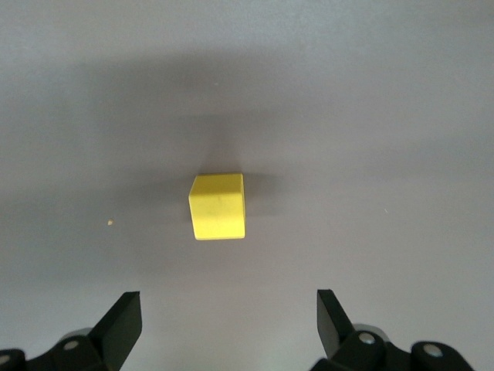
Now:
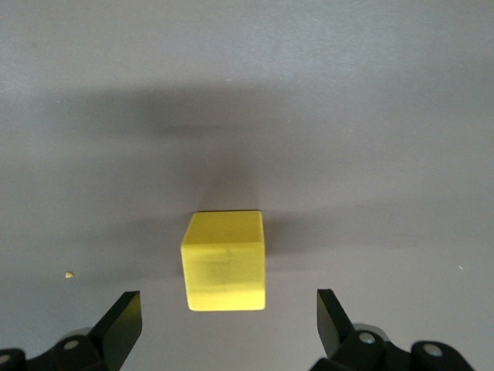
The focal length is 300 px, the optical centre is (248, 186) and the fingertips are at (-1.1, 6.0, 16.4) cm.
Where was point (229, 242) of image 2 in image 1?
[220, 192]
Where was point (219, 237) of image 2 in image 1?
[214, 189]
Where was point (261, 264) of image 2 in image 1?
[241, 208]
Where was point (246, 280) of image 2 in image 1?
[232, 218]
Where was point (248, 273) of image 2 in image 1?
[233, 213]
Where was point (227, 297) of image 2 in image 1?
[220, 230]
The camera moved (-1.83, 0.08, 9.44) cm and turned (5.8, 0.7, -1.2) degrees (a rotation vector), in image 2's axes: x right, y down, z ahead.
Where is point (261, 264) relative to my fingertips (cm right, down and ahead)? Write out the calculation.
In image 1: (241, 208)
Lens distortion: small
Without the rotation = (241, 208) rotated by (-5.8, -0.7, 1.2) degrees = (236, 239)
Parallax in x = 236 − 261 = -25 px
Pixels from centre = 236 − 248 = -12 px
Depth = (focal length × move right − pixels from centre × move ahead) ÷ parallax = (300 × (-1.83) − (-12) × 9.44) ÷ (-25) = (-549 − (-113.28)) ÷ (-25) = -435.72 ÷ (-25) = 17.4 cm
Right of the camera = (x − centre x) × depth ÷ focal length = (261 − 248) × 17.4 ÷ 300 = 0.8 cm
Down from the camera = (y − centre y) × depth ÷ focal length = (264 − 186) × 17.4 ÷ 300 = 4.5 cm
Offset = (right, down, depth) − fingertips = (0.8, 4.5, 17.4) − (-1.1, 6.0, 16.4) = (1.9, -1.5, 1.0) cm
Between the fingers? maybe
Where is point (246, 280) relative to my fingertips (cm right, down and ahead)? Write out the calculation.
In image 1: (232, 218)
Lens distortion: small
Without the rotation = (232, 218) rotated by (-5.8, -0.7, 1.2) degrees = (227, 249)
Parallax in y = 249 − 280 = -31 px
Pixels from centre = 249 − 186 = 63 px
Depth = (focal length × move down − pixels from centre × move ahead) ÷ parallax = (300 × 0.08 − 63 × 9.44) ÷ (-31) = (24 − 594.72) ÷ (-31) = -570.72 ÷ (-31) = 18.4 cm
Right of the camera = (x − centre x) × depth ÷ focal length = (246 − 248) × 18.4 ÷ 300 = -0.1 cm
Down from the camera = (y − centre y) × depth ÷ focal length = (280 − 186) × 18.4 ÷ 300 = 5.8 cm
Offset = (right, down, depth) − fingertips = (-0.1, 5.8, 18.4) − (-1.1, 6.0, 16.4) = (1.0, -0.2, 2.0) cm
Between the fingers? no
